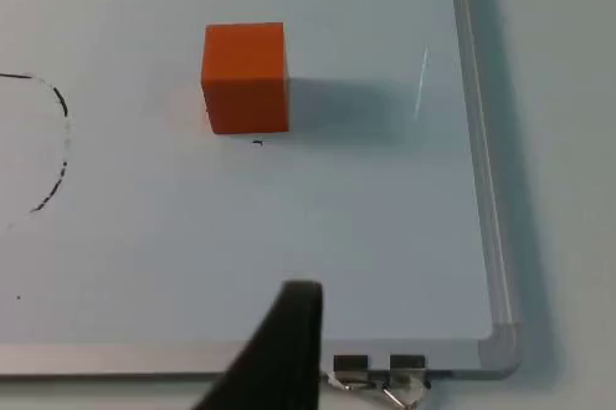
### Along the image's horizontal, which way should someone push the drawn circle at <11, 117> to move it toward the orange cube at <244, 71>, right or left?
Right

### Does hugging the right side of the frame give more or less clearance from the drawn circle at <11, 117> than hugging the left side?
More

